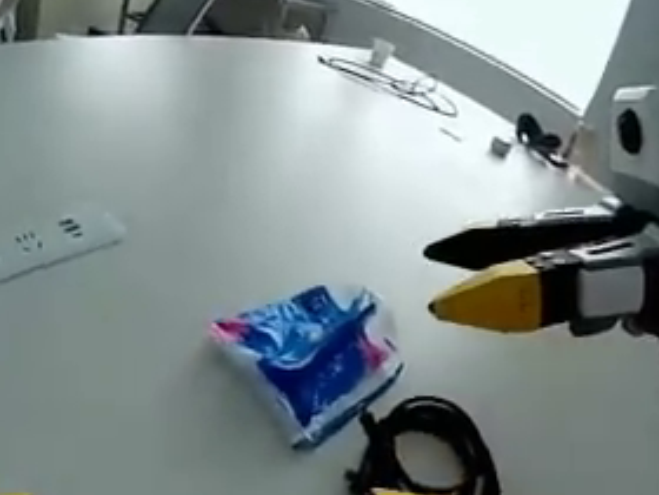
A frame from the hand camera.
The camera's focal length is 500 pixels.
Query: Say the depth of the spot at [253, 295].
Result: approx. 40.3 centimeters
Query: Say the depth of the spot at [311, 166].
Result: approx. 66.4 centimeters
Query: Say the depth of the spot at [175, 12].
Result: approx. 121.6 centimeters
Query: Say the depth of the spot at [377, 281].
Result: approx. 49.2 centimeters
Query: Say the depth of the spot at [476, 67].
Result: approx. 212.6 centimeters
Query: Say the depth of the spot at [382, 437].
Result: approx. 30.9 centimeters
